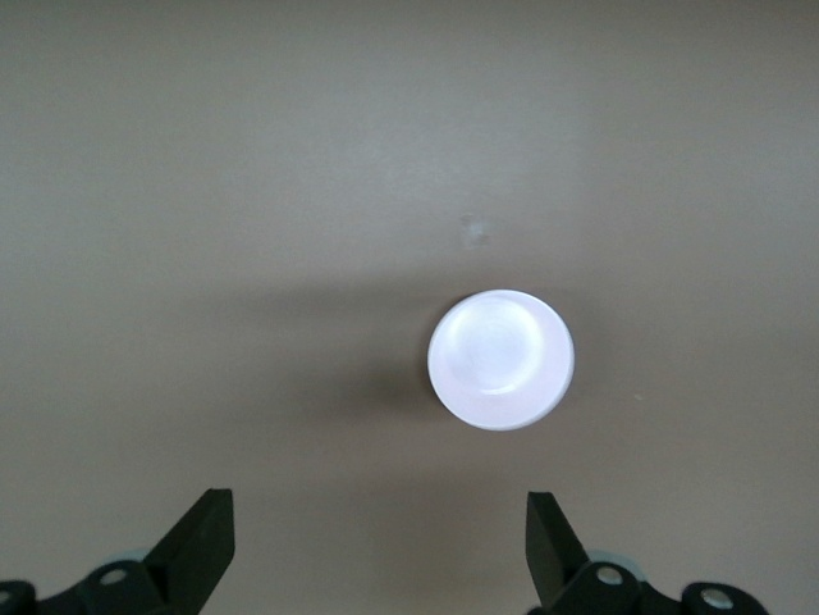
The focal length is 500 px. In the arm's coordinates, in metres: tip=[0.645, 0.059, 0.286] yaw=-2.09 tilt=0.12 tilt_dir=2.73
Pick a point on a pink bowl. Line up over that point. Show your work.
Pink bowl: pixel (500, 358)
Spot straight below the gripper: (397, 315)
Gap right in the picture ≈ 0.094 m
Gap up in the picture ≈ -0.041 m
Picture right, in the arm's axes = (cos(yaw), sin(yaw)) = (cos(-2.09), sin(-2.09)) = (-0.496, -0.868)
Picture up, in the arm's axes = (-sin(yaw), cos(yaw)) = (0.868, -0.496)
Move = gap right · picture right + gap up · picture up = 0.094 · (-0.496, -0.868) + (-0.041) · (0.868, -0.496) = (-0.082, -0.061) m
New position = tip + move = (0.645, 0.059) + (-0.082, -0.061) = (0.563, -0.002) m
Length of the move = √((-0.082)² + (-0.061)²) = 0.102 m
Lined up already (within 0.02 m)? 0.102 ≥ 0.02, so no
